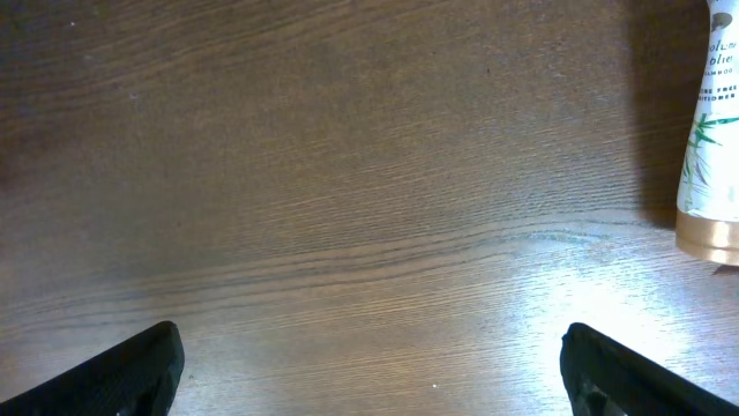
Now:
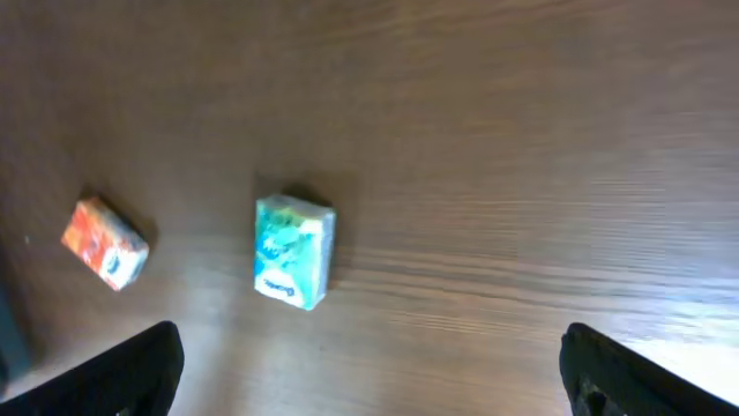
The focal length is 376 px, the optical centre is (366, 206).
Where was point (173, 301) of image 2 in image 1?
[22, 373]
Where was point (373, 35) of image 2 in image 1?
[166, 76]
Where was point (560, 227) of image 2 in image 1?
[358, 213]
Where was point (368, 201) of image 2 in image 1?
[199, 224]
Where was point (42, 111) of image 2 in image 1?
out of view
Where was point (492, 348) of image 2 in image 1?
[337, 331]
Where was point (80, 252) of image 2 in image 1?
out of view
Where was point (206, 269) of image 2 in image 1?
[53, 329]
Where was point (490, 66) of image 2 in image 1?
[269, 91]
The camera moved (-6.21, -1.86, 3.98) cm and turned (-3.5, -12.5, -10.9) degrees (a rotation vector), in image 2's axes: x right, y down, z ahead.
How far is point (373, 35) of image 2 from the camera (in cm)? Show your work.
In image 1: (166, 76)
Lens distortion: small
With the camera's turn undone = (166, 76) rotated by (3.5, 12.5, 10.9) degrees = (285, 35)
Disparity in x = 285 − 373 = -88 px
Pixels from centre = 285 − 366 = -81 px
Depth = (focal length × move right − pixels from centre × move ahead) / disparity = (376 × (-6.21) − (-81) × 3.98) / (-88) = (-2334.96 − (-322.38)) / (-88) = -2012.58 / (-88) = 22.9 cm
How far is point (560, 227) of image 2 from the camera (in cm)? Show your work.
In image 1: (358, 213)
Lens distortion: small
With the camera's turn undone = (358, 213) rotated by (3.5, 12.5, 10.9) degrees = (442, 196)
Disparity in x = 442 − 560 = -118 px
Pixels from centre = 442 − 366 = 76 px
Depth = (focal length × move right − pixels from centre × move ahead) / disparity = (376 × (-6.21) − 76 × 3.98) / (-118) = (-2334.96 − 302.48) / (-118) = -2637.44 / (-118) = 22.4 cm
